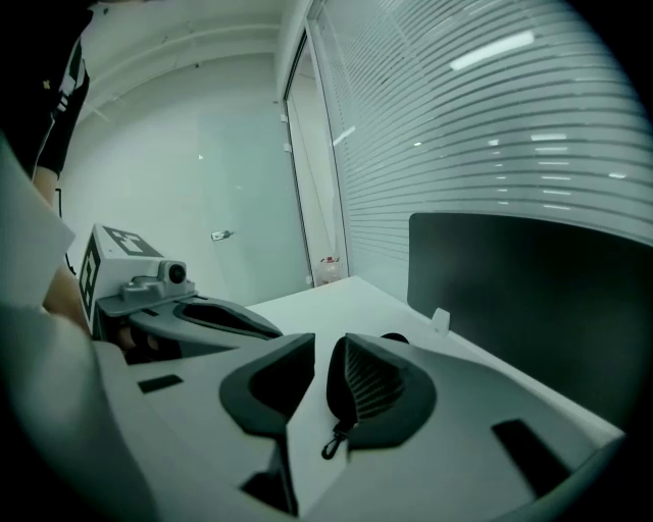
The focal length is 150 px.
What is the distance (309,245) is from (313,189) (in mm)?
638

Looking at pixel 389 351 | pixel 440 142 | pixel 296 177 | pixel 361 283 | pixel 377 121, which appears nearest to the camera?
pixel 389 351

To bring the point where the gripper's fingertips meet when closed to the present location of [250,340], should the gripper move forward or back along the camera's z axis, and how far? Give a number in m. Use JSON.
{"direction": "back", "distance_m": 0.025}

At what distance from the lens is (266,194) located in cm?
128.9

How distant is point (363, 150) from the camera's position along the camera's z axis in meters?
0.408

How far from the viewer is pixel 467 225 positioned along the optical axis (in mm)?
190

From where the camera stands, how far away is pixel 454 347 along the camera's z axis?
226 mm

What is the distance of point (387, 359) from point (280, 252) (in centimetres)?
146.1

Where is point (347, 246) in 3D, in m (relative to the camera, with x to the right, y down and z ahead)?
(0.089, -0.063, 0.664)

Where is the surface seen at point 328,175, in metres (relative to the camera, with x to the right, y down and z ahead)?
(0.011, -0.981, 1.646)

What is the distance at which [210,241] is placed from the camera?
3.936ft

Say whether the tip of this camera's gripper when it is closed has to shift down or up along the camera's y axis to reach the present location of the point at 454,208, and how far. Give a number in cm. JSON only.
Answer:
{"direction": "up", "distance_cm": 14.7}

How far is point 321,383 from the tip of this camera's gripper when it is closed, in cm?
20.2

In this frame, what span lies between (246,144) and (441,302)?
1.739m

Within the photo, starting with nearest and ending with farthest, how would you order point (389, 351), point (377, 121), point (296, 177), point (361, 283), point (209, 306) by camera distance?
point (389, 351)
point (209, 306)
point (377, 121)
point (361, 283)
point (296, 177)

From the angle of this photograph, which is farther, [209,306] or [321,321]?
[321,321]

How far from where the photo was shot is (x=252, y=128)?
43.31 inches

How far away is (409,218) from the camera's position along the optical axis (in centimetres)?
30.2

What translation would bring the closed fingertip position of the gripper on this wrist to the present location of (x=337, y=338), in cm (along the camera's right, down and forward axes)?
(3.0, 12.5, 21.9)

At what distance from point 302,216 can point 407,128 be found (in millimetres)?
1268

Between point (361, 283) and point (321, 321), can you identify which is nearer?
point (321, 321)

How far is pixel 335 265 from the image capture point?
68.96 inches

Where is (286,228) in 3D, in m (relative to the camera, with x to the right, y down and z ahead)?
(-0.387, -0.301, 1.415)

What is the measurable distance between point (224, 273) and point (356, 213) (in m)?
1.344

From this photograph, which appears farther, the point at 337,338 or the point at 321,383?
the point at 337,338

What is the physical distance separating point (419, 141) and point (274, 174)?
1347mm

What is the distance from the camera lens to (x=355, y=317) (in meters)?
0.387
